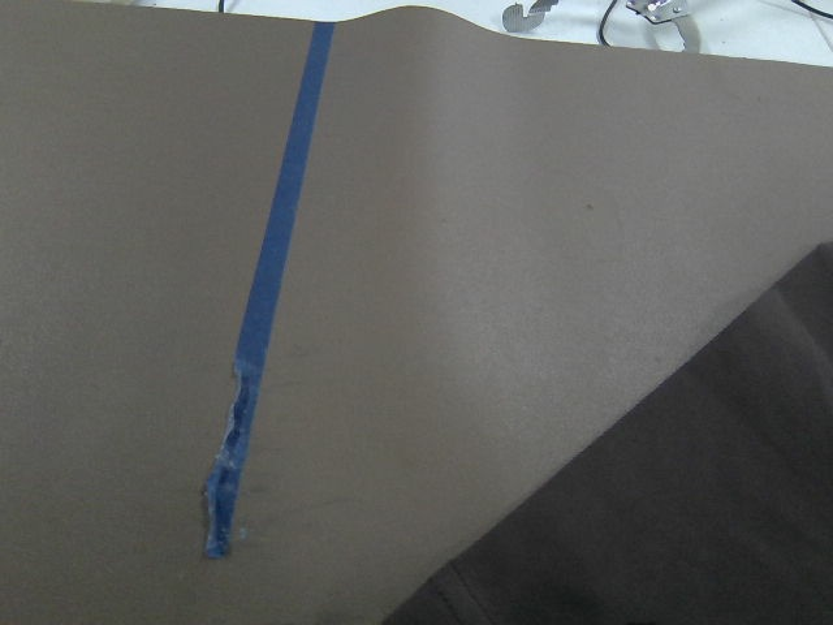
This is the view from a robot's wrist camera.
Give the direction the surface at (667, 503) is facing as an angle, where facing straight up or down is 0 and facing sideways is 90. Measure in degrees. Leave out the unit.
0
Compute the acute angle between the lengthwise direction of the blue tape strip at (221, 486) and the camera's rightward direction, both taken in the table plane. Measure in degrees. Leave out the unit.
88
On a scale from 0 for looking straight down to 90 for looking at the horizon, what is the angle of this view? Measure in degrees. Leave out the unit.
34
